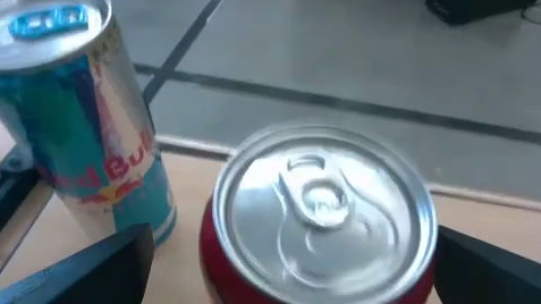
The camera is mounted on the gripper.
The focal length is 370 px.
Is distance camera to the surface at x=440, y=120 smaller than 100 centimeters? no
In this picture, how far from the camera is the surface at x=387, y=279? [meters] ~0.089 meters
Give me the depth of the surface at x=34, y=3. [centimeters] ~13.3 centimeters
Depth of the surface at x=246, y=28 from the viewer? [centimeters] ~205.2 centimeters
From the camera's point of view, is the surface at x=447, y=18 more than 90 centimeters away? yes
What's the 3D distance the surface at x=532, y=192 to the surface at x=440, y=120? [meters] ~0.434 meters
